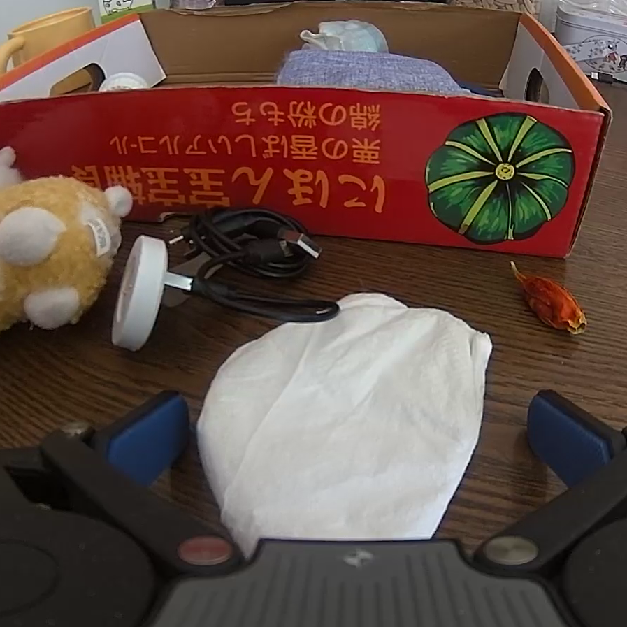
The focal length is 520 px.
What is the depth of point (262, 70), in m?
0.406
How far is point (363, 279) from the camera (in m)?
0.209
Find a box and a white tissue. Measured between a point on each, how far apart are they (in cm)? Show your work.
Box: pixel (497, 173), depth ~ 19.6 cm
White tissue: pixel (342, 428), depth ~ 12.5 cm
Offset in the image plane ~ 9.7 cm
Depth offset = 19.6 - 12.5 = 7.1 cm
Distance = sqrt(offset in the image plane**2 + depth offset**2) = sqrt(9.7**2 + 7.1**2) = 12.0 cm
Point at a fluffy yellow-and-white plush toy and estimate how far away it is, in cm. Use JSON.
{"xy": [3, 251], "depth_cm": 15.3}
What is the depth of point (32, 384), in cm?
16.2
